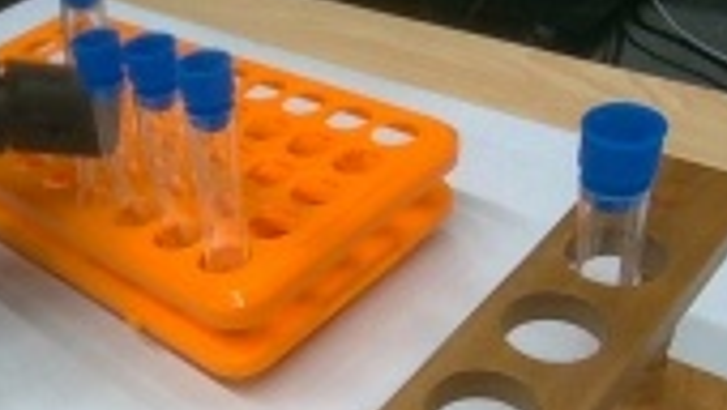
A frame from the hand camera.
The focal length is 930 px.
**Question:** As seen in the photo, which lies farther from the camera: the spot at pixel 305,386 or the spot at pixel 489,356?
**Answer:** spot at pixel 305,386

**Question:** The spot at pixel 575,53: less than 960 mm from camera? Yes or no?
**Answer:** no

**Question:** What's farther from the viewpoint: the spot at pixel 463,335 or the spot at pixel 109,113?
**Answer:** spot at pixel 109,113

